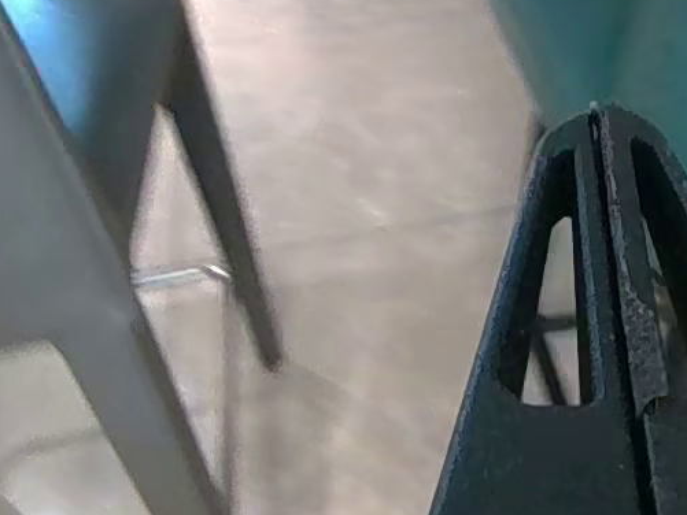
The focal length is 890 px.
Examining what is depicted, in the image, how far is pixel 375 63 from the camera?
1.666 m

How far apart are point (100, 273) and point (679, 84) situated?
1.020 ft

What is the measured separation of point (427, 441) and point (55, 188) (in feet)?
2.322

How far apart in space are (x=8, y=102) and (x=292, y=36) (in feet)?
4.621

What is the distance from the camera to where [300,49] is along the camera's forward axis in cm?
173.9

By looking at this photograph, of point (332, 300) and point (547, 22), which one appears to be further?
point (332, 300)

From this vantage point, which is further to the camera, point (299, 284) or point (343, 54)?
point (343, 54)

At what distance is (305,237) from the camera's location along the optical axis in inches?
53.41

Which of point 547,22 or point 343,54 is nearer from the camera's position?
point 547,22

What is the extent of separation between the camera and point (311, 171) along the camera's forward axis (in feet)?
4.795

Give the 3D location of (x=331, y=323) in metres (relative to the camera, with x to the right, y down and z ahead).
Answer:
(-0.011, 0.087, 1.228)

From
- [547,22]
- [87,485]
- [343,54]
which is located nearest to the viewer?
[547,22]

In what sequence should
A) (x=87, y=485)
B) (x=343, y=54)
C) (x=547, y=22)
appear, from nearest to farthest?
(x=547, y=22) → (x=87, y=485) → (x=343, y=54)

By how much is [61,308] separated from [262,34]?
136.7 centimetres

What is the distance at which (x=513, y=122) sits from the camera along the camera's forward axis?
1.483 m

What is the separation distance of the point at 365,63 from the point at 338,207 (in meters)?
0.402

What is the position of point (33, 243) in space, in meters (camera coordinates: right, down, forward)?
(-0.145, -0.009, 0.469)

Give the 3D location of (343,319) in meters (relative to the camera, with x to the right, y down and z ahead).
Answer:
(0.005, 0.082, 1.229)

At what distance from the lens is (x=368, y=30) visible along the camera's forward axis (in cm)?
175.1

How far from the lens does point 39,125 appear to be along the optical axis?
0.434 meters

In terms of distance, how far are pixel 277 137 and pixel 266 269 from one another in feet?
1.019

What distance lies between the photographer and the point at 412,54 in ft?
5.494

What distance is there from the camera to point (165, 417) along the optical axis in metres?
0.583
